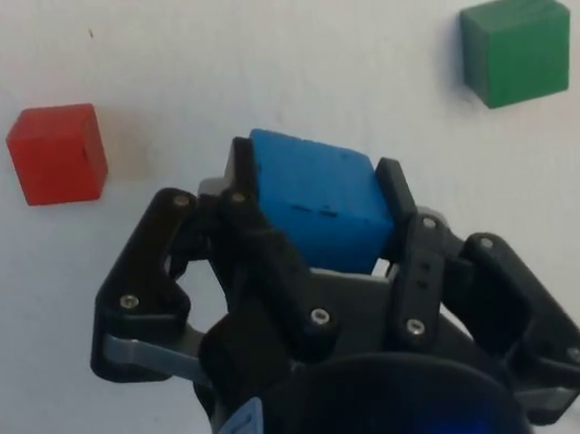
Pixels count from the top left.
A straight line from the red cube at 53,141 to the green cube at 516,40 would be 29cm long.
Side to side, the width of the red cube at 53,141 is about 6cm.
